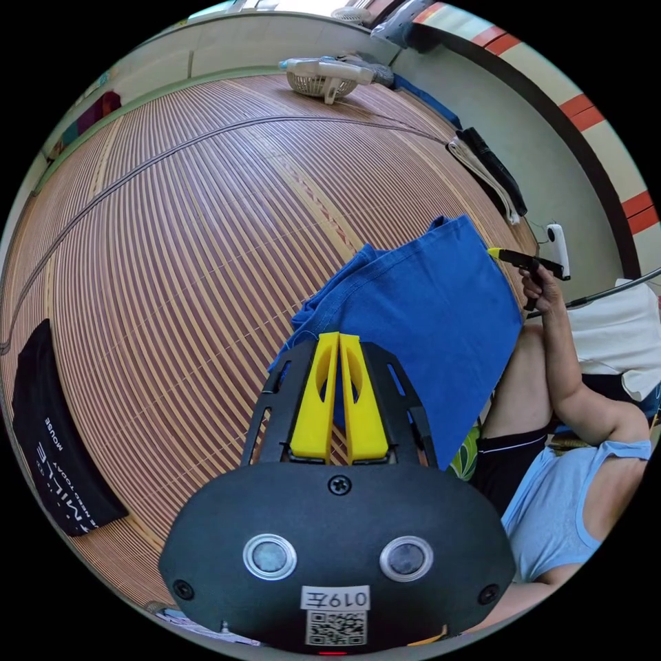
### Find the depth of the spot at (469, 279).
0.38 meters

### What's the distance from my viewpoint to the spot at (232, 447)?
0.20 meters

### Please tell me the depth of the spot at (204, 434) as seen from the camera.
0.19 meters

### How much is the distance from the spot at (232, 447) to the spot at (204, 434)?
0.04 meters

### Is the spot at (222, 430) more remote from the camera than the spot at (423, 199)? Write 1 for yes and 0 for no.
0

